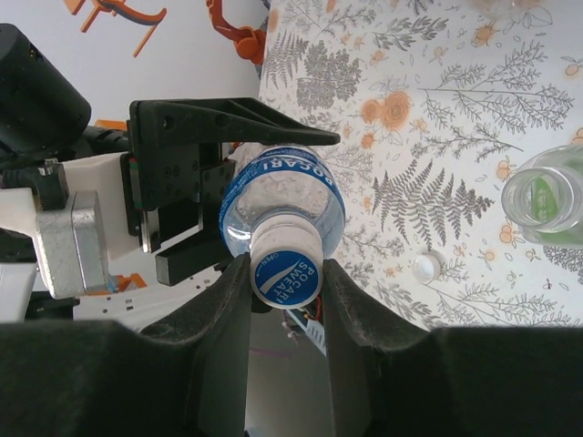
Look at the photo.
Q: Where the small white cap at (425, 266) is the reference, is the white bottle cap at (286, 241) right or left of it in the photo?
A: Left
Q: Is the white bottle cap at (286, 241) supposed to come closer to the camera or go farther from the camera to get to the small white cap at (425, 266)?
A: Farther
